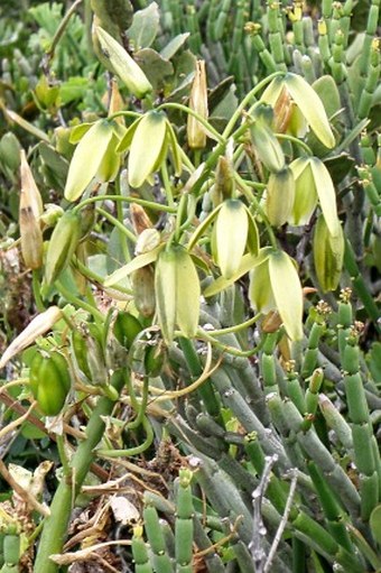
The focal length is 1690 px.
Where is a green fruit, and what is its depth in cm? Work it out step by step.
Location: (49, 381)
Opposite edges: (48, 354), (52, 415)
Apparent size = √((52 - 48)² + (415 - 354)²) = 61 px
True size ≈ 1.7 cm
Distance from the camera = focal length · true size / apparent size = 1690 · 1.7 / 61 = 47.1 cm
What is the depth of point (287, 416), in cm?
52.7
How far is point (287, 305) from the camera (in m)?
0.460
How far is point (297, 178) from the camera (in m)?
0.475
